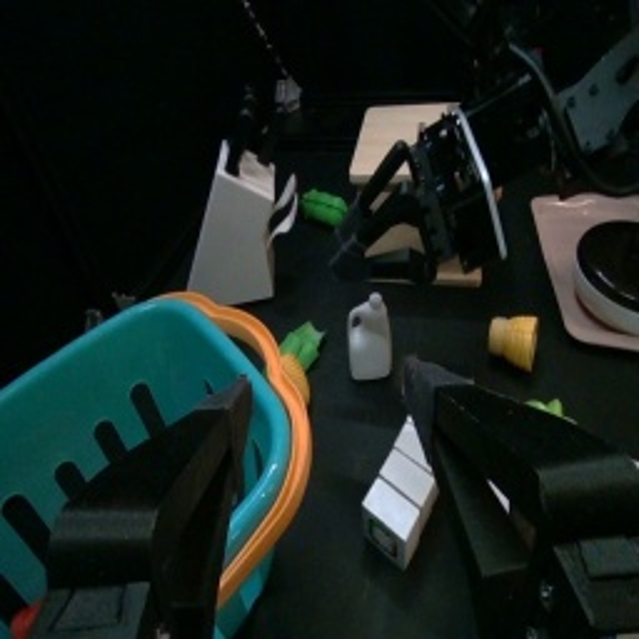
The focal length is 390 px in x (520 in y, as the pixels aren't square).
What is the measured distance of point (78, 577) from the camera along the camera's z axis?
0.068 m

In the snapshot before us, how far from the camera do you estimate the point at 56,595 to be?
68 mm

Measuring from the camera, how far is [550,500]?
71 millimetres

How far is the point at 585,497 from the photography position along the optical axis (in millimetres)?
72

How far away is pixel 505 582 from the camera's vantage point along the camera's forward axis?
100 millimetres

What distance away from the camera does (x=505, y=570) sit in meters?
0.101

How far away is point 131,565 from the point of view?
0.069 m
